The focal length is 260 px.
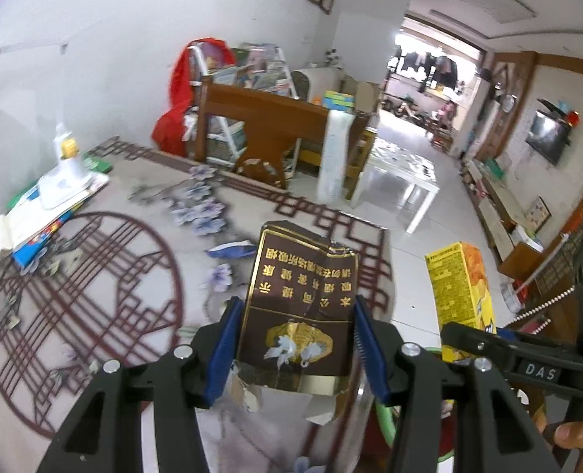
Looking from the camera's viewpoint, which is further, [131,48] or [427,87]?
[427,87]

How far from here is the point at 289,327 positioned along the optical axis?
10.6 cm

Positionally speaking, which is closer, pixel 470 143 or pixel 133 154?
pixel 133 154

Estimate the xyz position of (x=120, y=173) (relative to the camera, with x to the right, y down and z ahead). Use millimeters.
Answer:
(-426, -157, 520)

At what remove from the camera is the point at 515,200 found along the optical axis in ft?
6.859

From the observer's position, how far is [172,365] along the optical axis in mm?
68

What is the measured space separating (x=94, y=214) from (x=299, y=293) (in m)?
0.509

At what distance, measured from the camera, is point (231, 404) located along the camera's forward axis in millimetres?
243

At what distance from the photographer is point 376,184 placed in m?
2.278

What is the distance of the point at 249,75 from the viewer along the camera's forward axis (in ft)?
3.739

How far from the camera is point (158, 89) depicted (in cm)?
77.0

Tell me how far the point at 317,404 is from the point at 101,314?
339 millimetres

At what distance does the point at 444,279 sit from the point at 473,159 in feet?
12.586

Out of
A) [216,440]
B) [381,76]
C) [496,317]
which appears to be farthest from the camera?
[381,76]

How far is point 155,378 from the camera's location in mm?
61

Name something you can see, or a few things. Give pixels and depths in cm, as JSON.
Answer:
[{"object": "doorway", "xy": [429, 81], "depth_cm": 401.1}, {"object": "patterned table", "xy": [93, 276], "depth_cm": 31.7}]

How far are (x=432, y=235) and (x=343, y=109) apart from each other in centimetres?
122.4

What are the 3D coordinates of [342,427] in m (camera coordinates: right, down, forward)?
(0.060, 0.229, 0.238)
